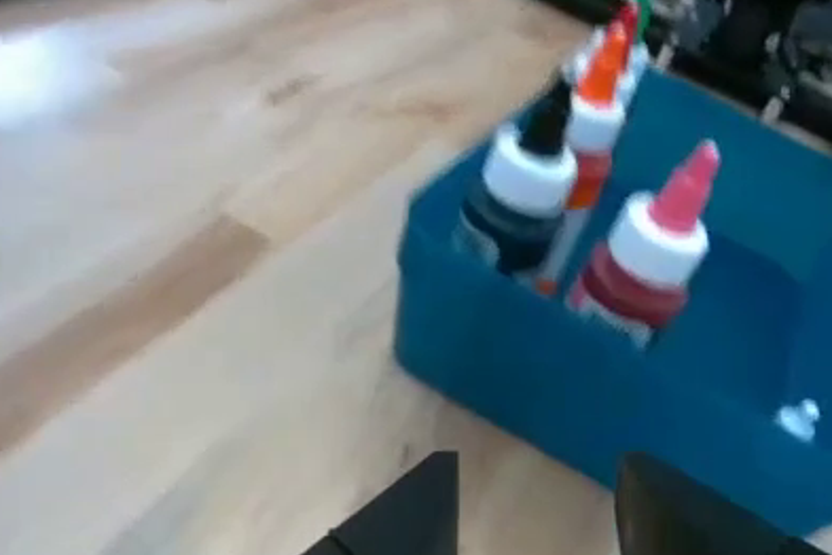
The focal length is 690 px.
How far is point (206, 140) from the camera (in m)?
0.336
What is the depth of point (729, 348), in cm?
35.0
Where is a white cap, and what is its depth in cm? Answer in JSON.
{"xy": [657, 253], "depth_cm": 20.5}
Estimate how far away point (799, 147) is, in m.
0.392
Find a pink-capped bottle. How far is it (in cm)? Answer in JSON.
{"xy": [629, 293], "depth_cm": 21.3}
